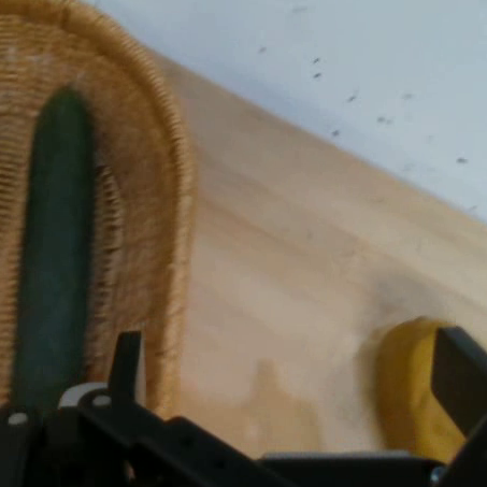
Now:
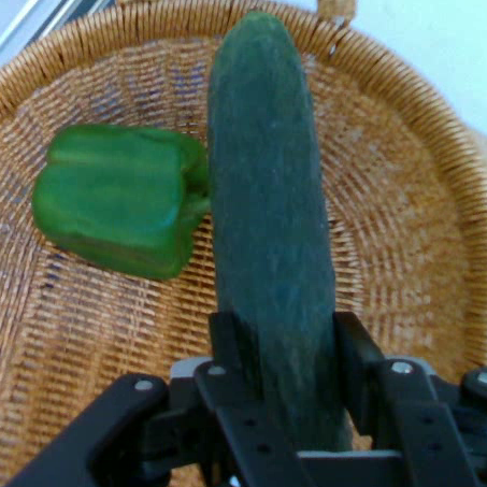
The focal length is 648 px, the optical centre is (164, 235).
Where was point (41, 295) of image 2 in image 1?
out of view
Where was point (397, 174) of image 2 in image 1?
[136, 121]
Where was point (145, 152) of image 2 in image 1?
out of view
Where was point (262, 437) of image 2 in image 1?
on the gripper
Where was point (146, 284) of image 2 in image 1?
out of view
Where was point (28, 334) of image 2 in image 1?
out of view
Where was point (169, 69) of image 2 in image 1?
out of view
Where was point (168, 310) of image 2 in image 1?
out of view
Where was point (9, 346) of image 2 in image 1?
out of view
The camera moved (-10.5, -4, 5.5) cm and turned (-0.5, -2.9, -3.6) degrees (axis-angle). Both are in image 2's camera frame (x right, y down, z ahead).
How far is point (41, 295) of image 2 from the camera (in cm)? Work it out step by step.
Match in image 1: out of view, so can't triangulate
Estimated depth: about 35.1 cm
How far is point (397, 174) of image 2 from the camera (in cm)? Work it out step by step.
Match in image 1: (136, 121)
Lens distortion: small
Corrected for the turn = (136, 121) rotated by (0.5, 2.9, 3.6) degrees = (176, 115)
Disparity in x = 176 - 397 = -221 px
Pixels from centre = 176 - 164 = 12 px
Depth = (focal length * move right - pixels from centre * move ahead) / disparity = (648 * (-10.5) - 12 * 5.5) / (-221) = (-6804 - 66) / (-221) = -6870 / (-221) = 31.1 cm
